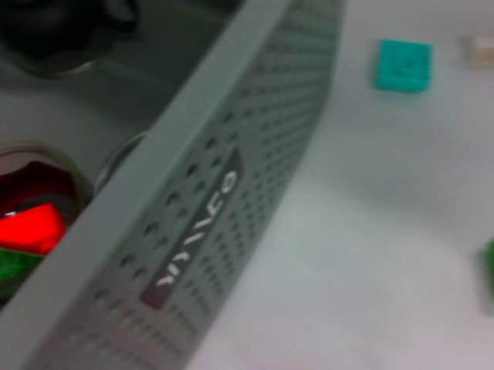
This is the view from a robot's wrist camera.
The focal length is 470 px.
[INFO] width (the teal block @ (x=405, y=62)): 3.2 cm
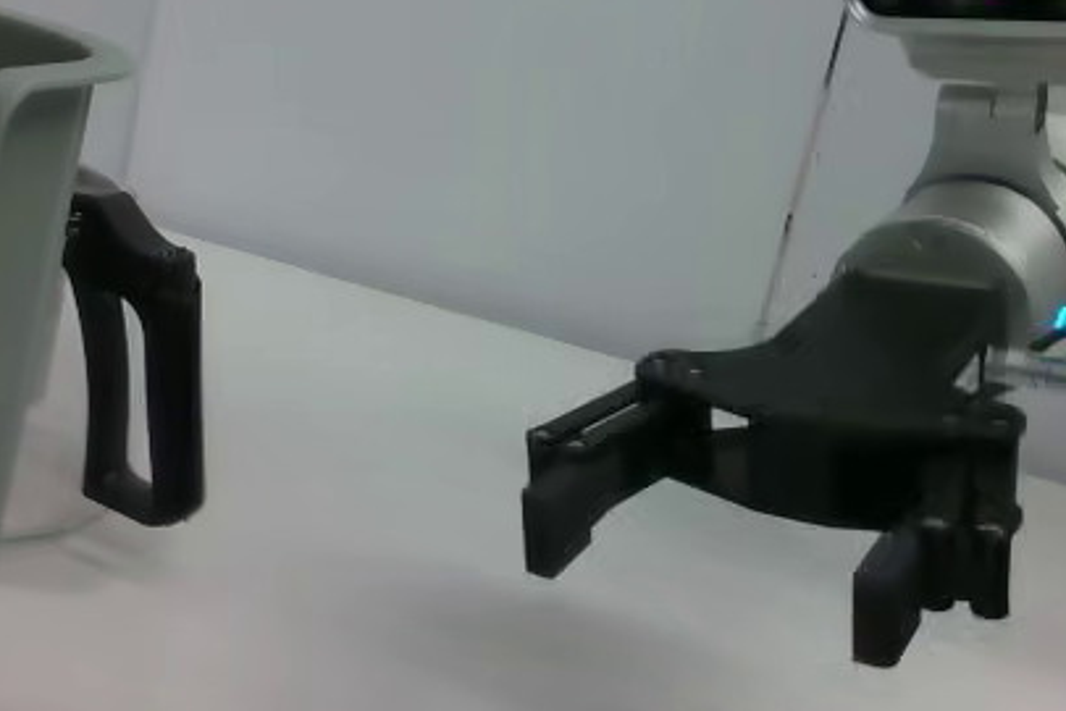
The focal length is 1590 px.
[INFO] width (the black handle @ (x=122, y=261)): 3.9 cm
